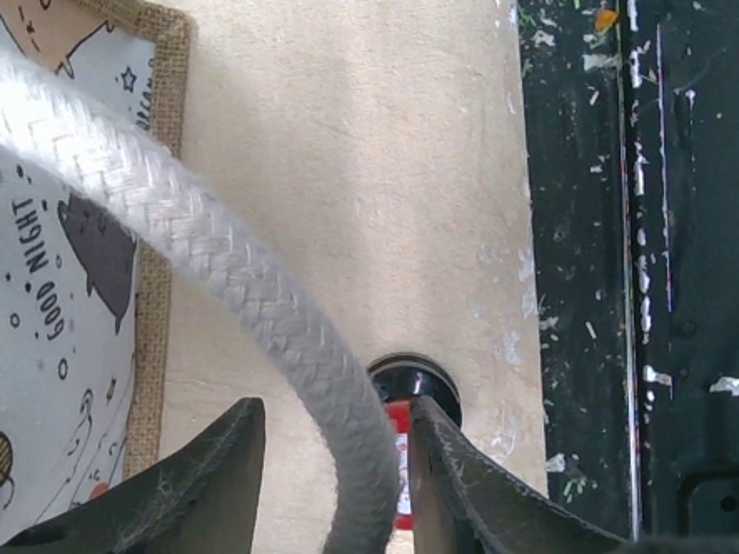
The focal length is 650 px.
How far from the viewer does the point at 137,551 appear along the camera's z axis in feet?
0.216

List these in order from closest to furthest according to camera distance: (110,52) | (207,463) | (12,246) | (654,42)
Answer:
(207,463)
(12,246)
(110,52)
(654,42)

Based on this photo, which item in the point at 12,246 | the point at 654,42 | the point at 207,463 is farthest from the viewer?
the point at 654,42

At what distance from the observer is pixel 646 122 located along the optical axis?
236 millimetres

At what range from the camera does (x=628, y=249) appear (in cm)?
25.3

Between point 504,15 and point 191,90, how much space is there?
0.390 feet

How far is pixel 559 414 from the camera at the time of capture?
265 millimetres

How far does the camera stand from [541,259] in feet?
0.858

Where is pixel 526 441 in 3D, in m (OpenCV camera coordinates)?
(0.061, 0.064, 0.249)

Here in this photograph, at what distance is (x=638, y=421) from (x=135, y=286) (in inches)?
7.86

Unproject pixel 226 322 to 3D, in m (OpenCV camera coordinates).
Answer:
(-0.055, 0.018, 0.251)

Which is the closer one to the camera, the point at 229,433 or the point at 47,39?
the point at 229,433

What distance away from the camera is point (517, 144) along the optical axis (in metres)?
0.242

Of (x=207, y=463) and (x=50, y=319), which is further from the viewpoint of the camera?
(x=50, y=319)

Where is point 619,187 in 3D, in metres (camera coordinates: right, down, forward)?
(0.098, -0.035, 0.256)

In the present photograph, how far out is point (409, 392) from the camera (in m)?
0.230

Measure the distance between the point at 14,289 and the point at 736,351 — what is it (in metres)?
0.237

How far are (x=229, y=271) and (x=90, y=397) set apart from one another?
0.389ft

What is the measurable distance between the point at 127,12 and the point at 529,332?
0.588 feet

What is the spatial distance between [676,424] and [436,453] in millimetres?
174

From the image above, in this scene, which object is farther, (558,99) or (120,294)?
(558,99)

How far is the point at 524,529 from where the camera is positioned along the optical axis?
76mm

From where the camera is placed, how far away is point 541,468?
250 millimetres
